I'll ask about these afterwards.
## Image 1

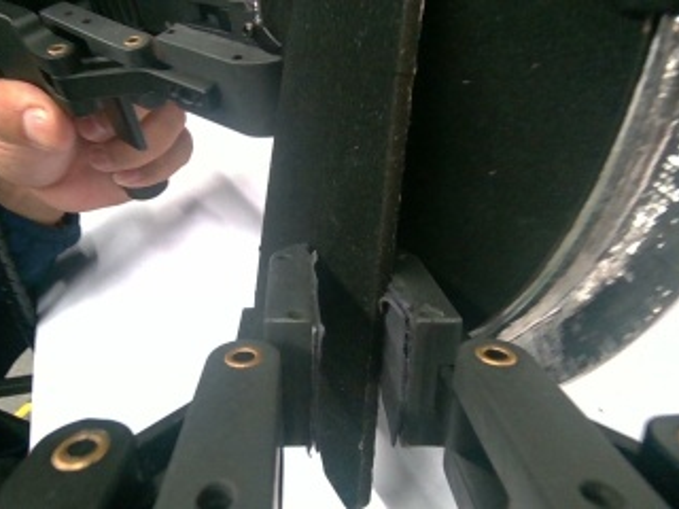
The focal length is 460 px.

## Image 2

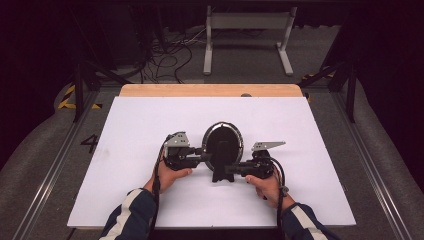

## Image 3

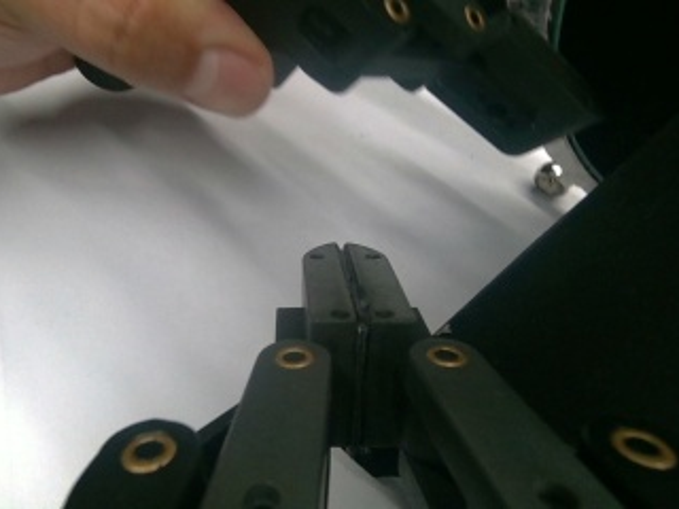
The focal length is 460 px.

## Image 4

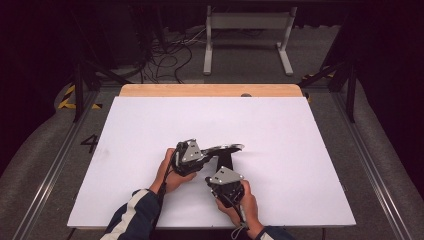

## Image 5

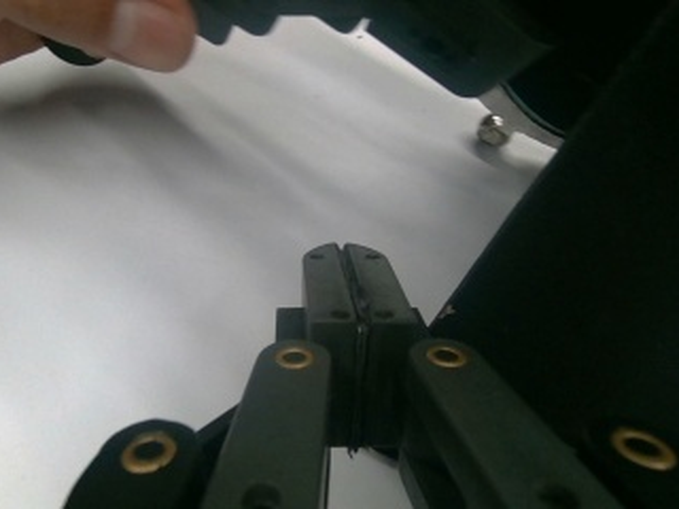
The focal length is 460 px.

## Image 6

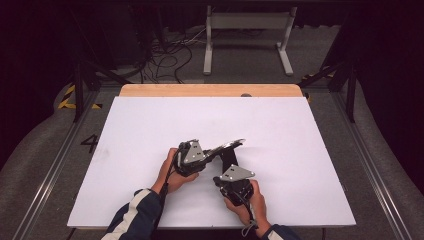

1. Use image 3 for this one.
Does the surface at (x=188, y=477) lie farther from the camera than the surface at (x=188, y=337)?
No.
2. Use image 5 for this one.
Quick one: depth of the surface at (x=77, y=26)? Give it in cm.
Looks like 8.5 cm.
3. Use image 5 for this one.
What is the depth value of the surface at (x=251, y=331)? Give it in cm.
Somewhere near 12.4 cm.
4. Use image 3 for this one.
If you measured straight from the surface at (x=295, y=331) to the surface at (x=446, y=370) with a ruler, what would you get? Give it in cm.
Looks like 2.9 cm.
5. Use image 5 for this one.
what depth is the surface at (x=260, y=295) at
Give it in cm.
The depth is 13.0 cm.
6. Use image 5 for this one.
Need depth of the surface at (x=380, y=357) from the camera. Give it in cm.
It's about 7.7 cm away.
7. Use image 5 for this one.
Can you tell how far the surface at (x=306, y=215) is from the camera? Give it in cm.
14.7 cm from the camera.
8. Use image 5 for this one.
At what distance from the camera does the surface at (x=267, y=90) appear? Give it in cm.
I'd say 18.1 cm.
